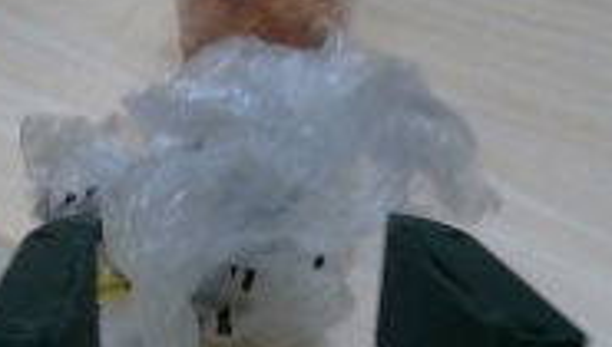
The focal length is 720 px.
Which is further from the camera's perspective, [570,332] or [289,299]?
[289,299]

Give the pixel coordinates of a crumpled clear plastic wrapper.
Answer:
(256, 176)

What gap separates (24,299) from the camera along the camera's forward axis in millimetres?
72

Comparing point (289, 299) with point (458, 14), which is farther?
point (458, 14)

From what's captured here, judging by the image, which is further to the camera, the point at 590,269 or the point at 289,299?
the point at 590,269

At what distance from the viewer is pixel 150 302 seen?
0.395 ft

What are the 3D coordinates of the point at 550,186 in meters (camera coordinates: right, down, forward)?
(0.072, 0.005, 0.234)

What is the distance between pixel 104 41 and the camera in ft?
0.812

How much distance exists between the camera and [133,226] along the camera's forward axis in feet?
0.384

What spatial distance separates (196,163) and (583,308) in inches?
5.35

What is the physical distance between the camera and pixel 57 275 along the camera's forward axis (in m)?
0.079

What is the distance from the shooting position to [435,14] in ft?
0.892

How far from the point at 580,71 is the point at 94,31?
0.546ft

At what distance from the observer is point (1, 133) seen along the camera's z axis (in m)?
0.220

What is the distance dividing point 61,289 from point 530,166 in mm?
188

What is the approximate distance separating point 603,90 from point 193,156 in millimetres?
180

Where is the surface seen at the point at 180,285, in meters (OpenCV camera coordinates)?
(-0.022, 0.019, 0.122)

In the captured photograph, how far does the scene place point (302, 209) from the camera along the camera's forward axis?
13.2 cm
